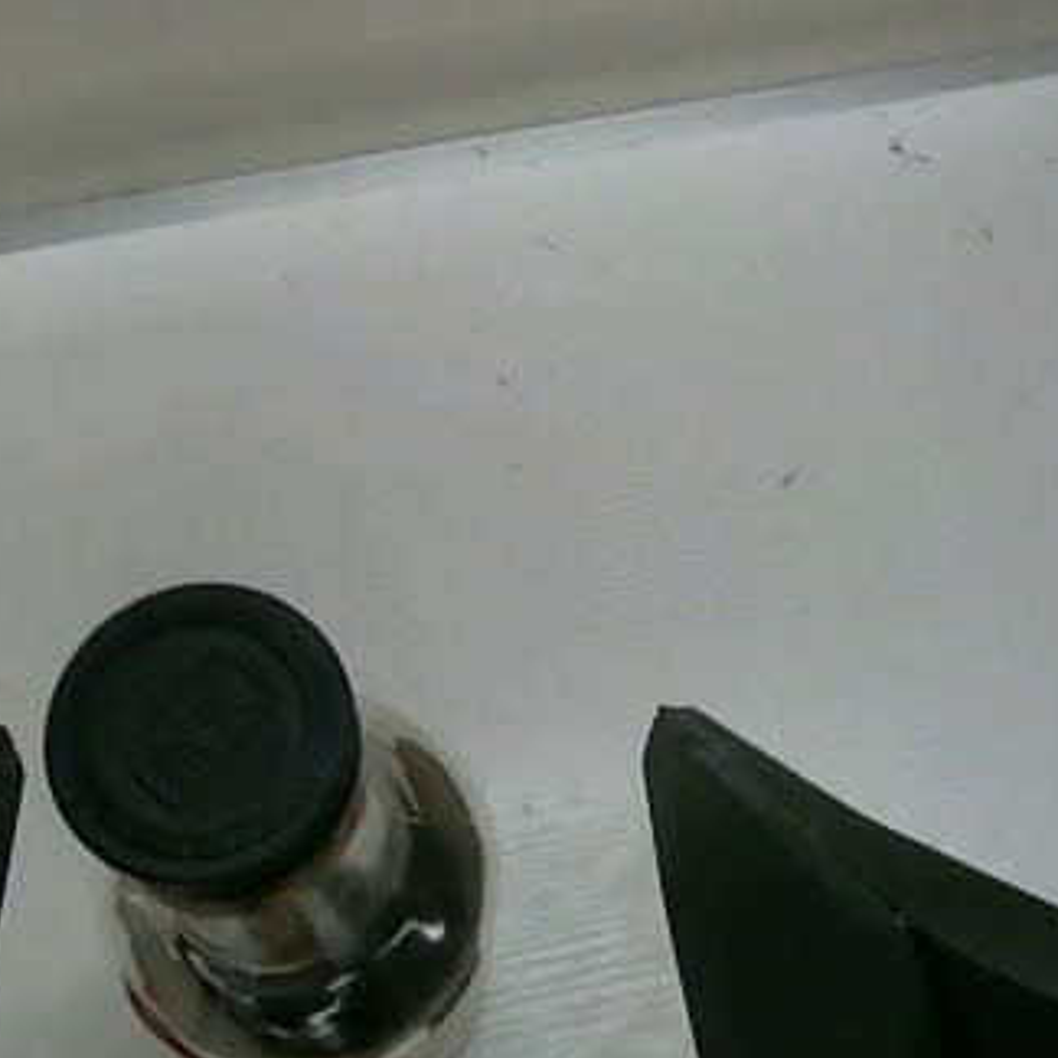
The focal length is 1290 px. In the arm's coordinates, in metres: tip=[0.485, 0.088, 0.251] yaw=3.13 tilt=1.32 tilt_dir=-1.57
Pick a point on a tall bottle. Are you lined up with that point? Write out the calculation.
Tall bottle: pixel (204, 733)
Going straight down, the gripper lands at: (328, 746)
Offset right in the image ≈ -0.009 m
Offset up in the image ≈ -0.006 m
Image right, in the arm's axes = (cos(yaw), sin(yaw)) = (cos(3.13), sin(3.13)) = (-1.000, 0.012)
Image up, in the arm's axes = (-sin(yaw), cos(yaw)) = (-0.012, -1.000)
Move = offset right × image right + offset up × image up = -0.009 × (-1.000, 0.012) + (-0.006) × (-0.012, -1.000) = (0.009, 0.006) m
Target = tip + move = (0.485, 0.088) + (0.009, 0.006) = (0.494, 0.094) m
Distance to move = √(0.009² + 0.006²) = 0.011 m
Lined up (within 0.02 m)? 0.011 < 0.02, so yes
